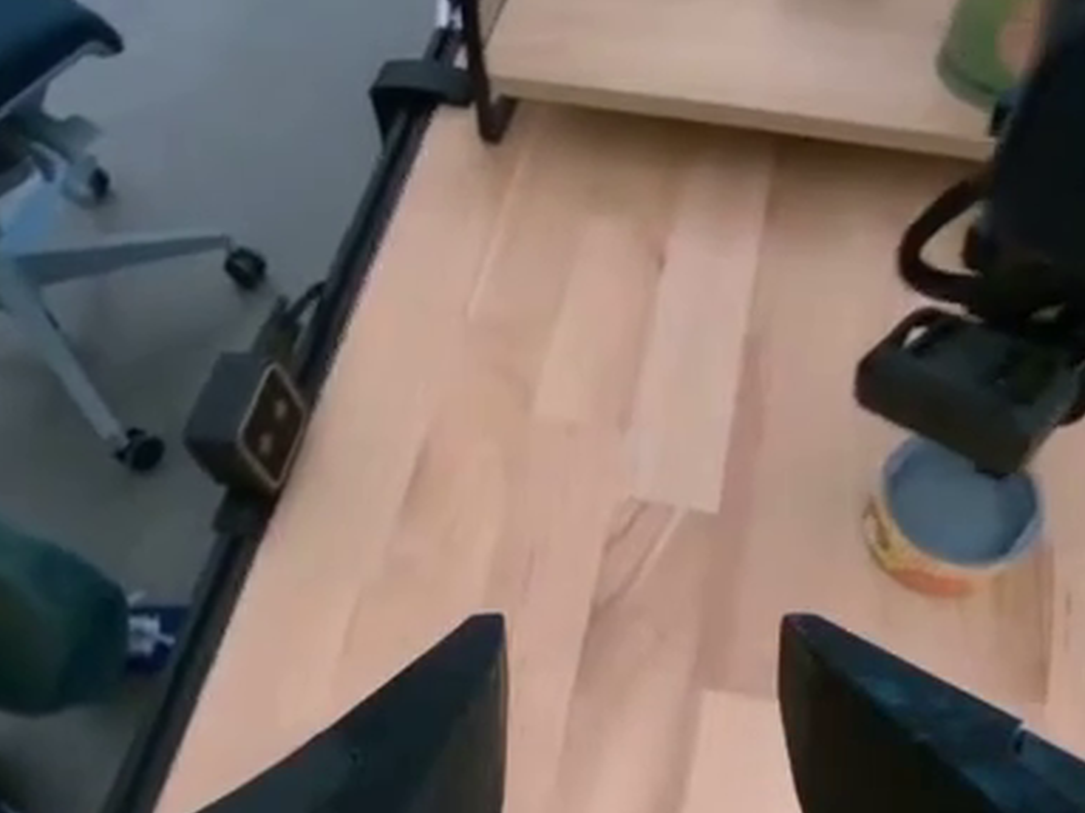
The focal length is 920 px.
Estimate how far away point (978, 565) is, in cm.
36.0
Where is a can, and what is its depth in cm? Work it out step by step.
Location: (950, 514)
Endpoints: (867, 498), (1026, 549)
Size in the image = √((1026 - 867)² + (549 - 498)²) = 167 px
Real size ≈ 6.3 cm
Distance = focal length × real size / size in the image = 920 × 6.3 / 167 = 34.7 cm
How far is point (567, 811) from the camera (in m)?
0.351
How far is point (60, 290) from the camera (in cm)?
157.3
